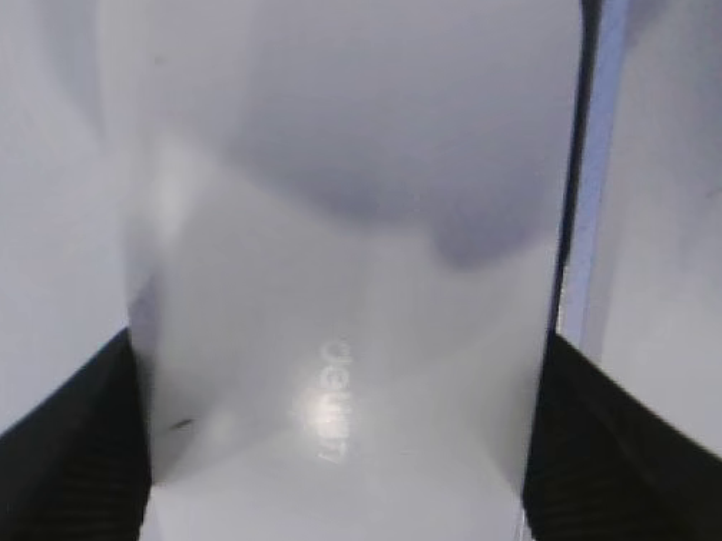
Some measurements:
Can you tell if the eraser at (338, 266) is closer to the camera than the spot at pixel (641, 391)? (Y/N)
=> Y
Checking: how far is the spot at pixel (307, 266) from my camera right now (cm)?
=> roughly 9.4 centimetres
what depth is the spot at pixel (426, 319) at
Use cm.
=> roughly 9.8 centimetres
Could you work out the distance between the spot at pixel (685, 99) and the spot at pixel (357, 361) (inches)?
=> roughly 3.3 inches
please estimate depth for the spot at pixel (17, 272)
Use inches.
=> roughly 5.4 inches
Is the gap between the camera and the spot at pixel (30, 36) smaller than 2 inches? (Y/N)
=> N
